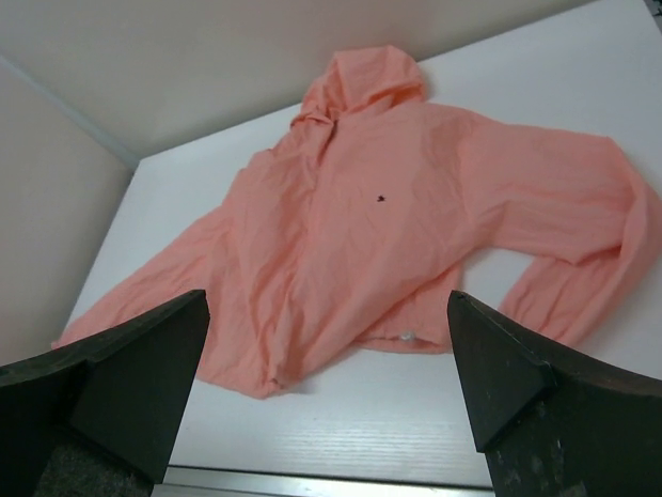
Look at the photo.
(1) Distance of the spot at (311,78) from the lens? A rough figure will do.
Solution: 864 millimetres.
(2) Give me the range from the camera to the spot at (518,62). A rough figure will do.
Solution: 660 millimetres.
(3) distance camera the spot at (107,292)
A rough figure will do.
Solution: 859 millimetres.
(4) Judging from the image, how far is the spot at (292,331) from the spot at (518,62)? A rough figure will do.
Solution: 551 millimetres.
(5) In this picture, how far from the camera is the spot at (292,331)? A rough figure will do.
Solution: 572 millimetres.
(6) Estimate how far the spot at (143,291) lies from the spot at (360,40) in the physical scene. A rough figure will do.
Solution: 615 millimetres.
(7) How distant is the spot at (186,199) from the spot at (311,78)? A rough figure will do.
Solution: 365 millimetres.
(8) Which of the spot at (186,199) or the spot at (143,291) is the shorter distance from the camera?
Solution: The spot at (143,291).
